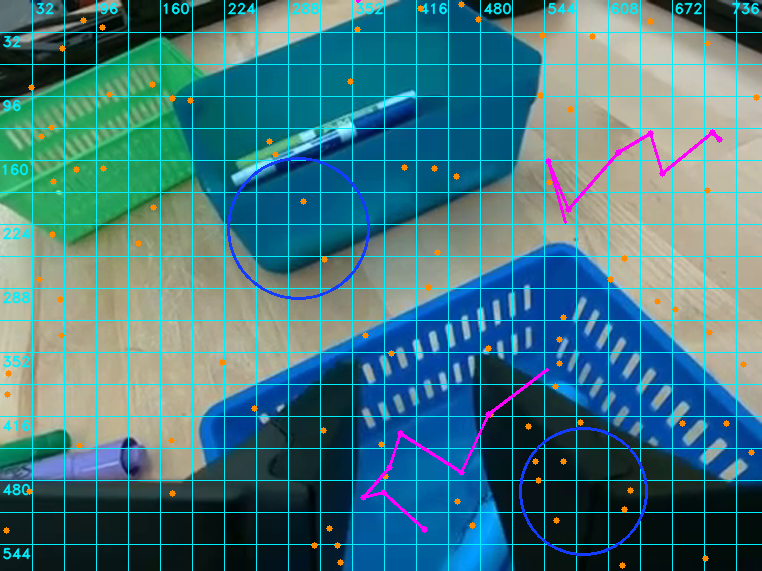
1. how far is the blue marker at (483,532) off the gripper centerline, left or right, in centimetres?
3.2cm right
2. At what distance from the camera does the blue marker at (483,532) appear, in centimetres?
18.2cm
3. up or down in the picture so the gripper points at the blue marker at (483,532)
down
